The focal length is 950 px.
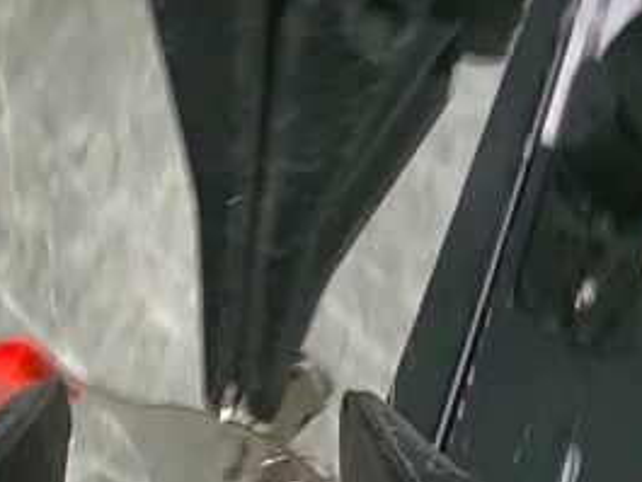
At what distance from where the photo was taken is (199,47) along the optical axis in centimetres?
13.6

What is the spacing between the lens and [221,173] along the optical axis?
146 mm

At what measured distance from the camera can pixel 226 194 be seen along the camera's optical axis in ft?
0.485

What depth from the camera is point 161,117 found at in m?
0.533

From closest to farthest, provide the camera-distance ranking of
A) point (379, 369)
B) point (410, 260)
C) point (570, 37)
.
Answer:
point (379, 369)
point (410, 260)
point (570, 37)

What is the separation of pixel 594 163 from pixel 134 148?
0.855 ft

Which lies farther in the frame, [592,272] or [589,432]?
[592,272]

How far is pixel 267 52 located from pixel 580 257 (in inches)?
17.46

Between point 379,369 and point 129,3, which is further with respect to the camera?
point 129,3

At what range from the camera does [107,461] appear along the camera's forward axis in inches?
17.02

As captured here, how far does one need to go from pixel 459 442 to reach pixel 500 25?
1.126 feet

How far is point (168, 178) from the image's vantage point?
0.516 meters

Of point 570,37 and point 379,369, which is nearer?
point 379,369

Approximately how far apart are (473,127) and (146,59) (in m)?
0.203

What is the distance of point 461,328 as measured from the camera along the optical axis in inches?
20.67

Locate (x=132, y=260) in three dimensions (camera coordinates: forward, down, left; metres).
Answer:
(0.486, 0.010, 0.098)

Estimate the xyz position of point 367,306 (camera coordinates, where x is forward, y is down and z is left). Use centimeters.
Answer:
(51.3, 3.5, -2.4)

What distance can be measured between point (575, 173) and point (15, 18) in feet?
1.109

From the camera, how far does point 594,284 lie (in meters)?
0.548

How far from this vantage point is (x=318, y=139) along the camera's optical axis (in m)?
0.140

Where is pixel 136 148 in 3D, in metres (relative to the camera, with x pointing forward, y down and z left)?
(0.519, -0.050, 0.102)

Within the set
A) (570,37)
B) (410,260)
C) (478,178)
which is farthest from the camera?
(570,37)
